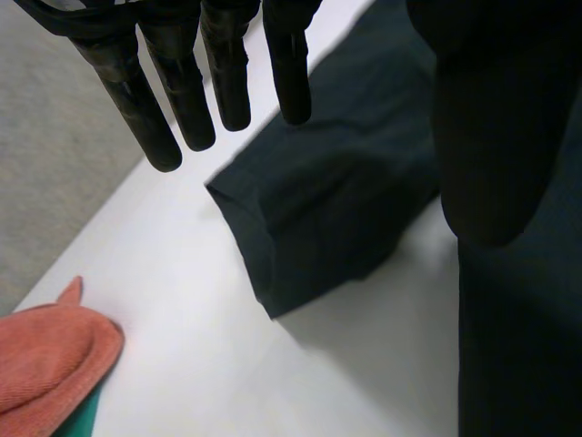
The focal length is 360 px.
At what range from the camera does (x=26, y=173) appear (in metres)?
0.572

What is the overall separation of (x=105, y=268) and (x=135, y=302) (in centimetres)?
13.5

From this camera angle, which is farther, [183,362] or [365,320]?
[183,362]

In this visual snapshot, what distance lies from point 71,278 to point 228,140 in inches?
12.55

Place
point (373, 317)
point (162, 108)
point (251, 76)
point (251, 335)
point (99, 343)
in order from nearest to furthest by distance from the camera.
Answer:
point (373, 317) → point (251, 335) → point (99, 343) → point (251, 76) → point (162, 108)

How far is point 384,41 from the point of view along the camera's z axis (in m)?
0.341

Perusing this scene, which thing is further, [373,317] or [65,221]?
[65,221]

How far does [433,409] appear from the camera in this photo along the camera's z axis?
0.155 m

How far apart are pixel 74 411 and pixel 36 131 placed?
1.492ft

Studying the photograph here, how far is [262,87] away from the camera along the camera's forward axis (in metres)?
0.477

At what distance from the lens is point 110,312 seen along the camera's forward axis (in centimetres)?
38.0

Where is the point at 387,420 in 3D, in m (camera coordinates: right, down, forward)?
(0.044, 0.090, 0.161)

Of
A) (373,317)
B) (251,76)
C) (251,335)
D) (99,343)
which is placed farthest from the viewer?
(251,76)

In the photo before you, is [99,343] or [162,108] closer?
[99,343]

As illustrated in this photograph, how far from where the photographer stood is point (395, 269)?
0.206 metres

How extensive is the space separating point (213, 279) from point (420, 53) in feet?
0.854

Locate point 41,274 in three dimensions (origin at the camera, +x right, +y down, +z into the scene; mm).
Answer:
(-444, 94, 627)

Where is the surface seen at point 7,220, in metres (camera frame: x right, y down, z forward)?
(-0.464, -0.001, 0.578)

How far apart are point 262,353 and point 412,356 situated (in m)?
0.095

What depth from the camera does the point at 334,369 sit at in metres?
0.191

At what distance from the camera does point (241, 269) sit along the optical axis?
285mm

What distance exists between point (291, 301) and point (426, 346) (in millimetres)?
89

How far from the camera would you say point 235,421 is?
0.683ft
